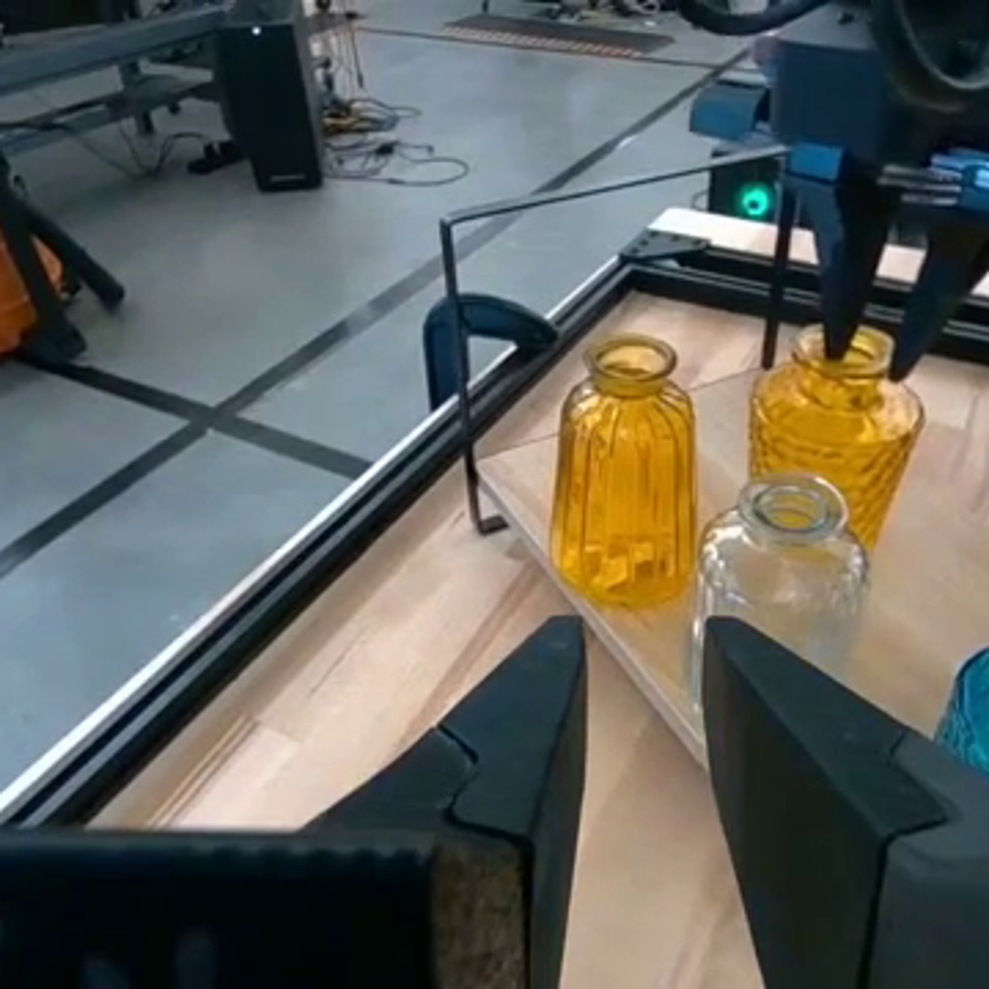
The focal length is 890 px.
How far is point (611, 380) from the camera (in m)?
0.345
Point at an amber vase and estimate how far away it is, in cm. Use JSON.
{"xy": [627, 443], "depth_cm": 35.3}
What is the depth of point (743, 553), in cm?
30.1
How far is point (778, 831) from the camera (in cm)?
7.8
